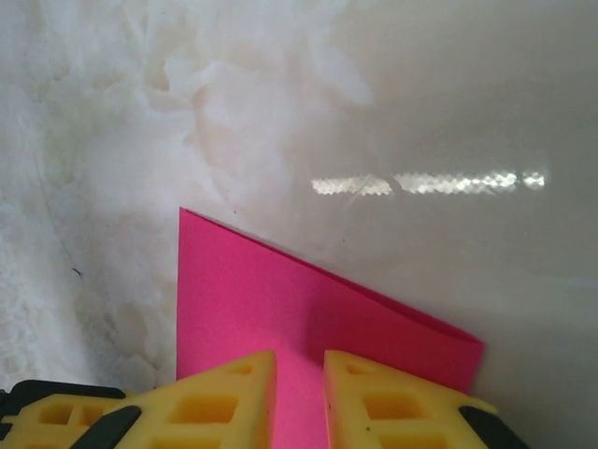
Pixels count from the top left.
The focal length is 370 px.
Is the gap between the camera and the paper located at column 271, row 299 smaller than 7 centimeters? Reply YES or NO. NO
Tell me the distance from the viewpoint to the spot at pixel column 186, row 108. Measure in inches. 4.3 inches
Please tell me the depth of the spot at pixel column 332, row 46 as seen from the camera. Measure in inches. 3.1 inches
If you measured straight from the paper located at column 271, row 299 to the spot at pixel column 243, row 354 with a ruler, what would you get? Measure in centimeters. 2.5 centimeters
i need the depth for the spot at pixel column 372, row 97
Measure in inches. 3.0 inches
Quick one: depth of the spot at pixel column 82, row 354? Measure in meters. 0.202 meters
